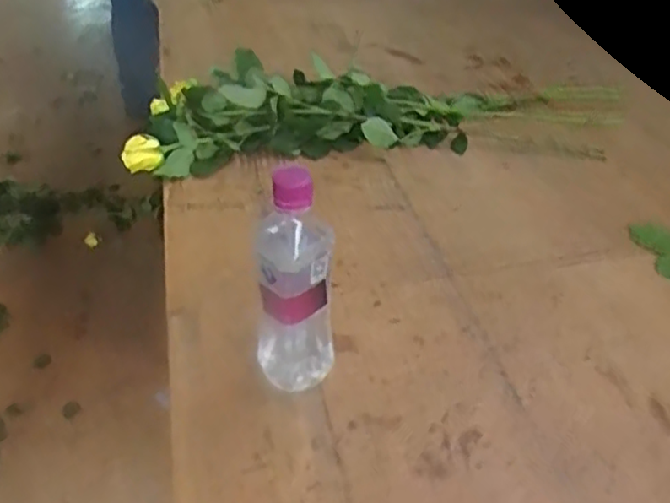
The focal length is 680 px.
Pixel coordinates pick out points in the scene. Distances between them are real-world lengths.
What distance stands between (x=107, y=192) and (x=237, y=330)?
5.461ft

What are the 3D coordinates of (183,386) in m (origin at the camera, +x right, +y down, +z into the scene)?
(-0.131, 0.117, 0.586)

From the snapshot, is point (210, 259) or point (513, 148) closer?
point (210, 259)

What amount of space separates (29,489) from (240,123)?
1.04 metres

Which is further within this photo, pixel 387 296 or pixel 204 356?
pixel 387 296

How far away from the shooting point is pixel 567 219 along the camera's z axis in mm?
788

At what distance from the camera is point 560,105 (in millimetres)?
1015

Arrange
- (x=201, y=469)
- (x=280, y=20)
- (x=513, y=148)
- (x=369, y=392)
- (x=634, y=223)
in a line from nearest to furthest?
(x=201, y=469) → (x=369, y=392) → (x=634, y=223) → (x=513, y=148) → (x=280, y=20)

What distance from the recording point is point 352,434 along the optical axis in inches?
21.71

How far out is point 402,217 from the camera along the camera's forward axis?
2.585 ft

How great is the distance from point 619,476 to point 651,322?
0.627ft

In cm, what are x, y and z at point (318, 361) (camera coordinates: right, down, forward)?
(-1.4, 9.5, 58.6)

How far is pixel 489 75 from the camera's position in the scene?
1.11 m

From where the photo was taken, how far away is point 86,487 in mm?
1431

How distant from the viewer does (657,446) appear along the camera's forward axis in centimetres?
54.7

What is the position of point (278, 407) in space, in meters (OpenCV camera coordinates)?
(-0.048, 0.131, 0.569)

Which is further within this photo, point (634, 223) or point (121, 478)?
point (121, 478)

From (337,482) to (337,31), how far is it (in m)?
0.87

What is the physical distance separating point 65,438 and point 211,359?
3.638 ft

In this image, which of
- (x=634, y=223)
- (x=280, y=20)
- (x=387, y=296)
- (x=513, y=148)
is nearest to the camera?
(x=387, y=296)

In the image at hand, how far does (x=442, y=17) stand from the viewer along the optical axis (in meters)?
1.34

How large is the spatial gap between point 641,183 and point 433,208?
0.27m

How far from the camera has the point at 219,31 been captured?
1.01 m
